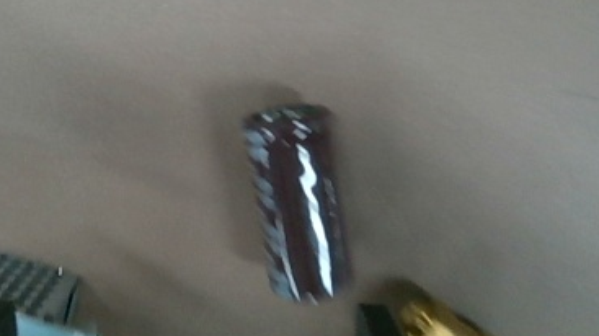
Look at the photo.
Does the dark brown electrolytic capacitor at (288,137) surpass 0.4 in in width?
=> yep
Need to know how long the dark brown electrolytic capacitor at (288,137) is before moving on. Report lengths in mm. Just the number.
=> 66
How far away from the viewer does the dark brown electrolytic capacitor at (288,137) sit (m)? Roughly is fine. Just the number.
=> 0.21
